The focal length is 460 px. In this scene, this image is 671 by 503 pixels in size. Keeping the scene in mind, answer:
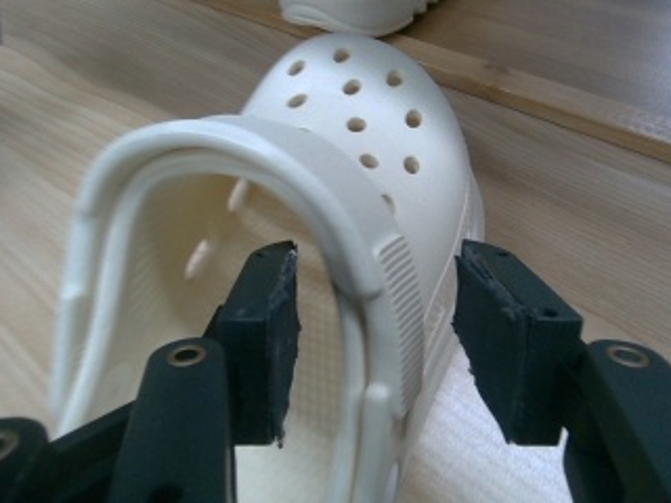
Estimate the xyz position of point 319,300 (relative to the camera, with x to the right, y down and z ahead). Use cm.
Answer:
(-0.7, 2.1, 19.3)

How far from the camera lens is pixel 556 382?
0.072 meters

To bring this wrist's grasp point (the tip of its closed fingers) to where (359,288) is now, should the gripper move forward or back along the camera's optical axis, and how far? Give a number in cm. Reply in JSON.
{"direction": "back", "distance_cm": 2.7}

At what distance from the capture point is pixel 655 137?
0.699 ft

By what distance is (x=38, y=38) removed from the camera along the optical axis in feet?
1.127

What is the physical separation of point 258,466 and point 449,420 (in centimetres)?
7.0

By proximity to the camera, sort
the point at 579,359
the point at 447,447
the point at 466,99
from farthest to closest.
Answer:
the point at 466,99 → the point at 447,447 → the point at 579,359

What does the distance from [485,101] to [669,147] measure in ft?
0.297

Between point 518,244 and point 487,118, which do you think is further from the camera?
point 487,118

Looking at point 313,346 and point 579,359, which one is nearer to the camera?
point 579,359

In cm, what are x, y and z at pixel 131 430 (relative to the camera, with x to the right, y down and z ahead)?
(-2.4, 2.1, 5.4)

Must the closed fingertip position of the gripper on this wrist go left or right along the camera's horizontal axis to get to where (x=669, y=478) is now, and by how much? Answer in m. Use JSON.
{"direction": "right", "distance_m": 0.025}

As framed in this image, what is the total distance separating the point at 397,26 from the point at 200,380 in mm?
265

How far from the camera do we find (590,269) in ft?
0.619

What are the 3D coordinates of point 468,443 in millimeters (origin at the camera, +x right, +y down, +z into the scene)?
(46, 67, 158)

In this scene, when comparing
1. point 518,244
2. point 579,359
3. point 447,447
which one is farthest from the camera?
point 518,244

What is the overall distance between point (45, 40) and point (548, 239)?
0.374 m

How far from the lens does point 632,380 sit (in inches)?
2.40

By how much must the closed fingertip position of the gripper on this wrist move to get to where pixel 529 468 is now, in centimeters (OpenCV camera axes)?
(5.5, 6.6, 3.9)

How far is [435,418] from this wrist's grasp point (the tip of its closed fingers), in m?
0.078

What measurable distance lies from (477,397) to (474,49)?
208mm

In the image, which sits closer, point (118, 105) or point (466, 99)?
point (466, 99)

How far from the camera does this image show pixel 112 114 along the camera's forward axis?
0.282m

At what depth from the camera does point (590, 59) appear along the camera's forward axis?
25.6 centimetres

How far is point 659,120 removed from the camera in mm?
219

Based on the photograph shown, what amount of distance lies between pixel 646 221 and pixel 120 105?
29.6cm

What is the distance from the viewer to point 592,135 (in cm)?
22.8
